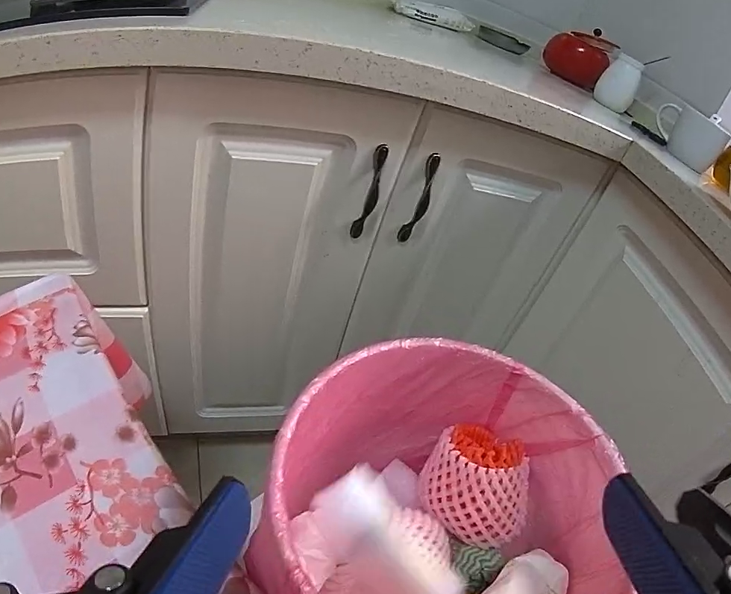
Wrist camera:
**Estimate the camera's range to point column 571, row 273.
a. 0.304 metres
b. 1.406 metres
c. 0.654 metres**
c. 0.654 metres

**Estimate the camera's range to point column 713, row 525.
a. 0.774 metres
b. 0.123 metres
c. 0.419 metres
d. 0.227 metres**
b. 0.123 metres

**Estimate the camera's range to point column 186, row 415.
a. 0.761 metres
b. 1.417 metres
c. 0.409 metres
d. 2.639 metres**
a. 0.761 metres

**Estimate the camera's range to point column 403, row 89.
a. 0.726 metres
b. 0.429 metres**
b. 0.429 metres

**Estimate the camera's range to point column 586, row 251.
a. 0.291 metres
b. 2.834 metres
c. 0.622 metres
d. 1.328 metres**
c. 0.622 metres

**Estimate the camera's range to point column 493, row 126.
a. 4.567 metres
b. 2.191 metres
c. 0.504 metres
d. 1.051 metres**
c. 0.504 metres

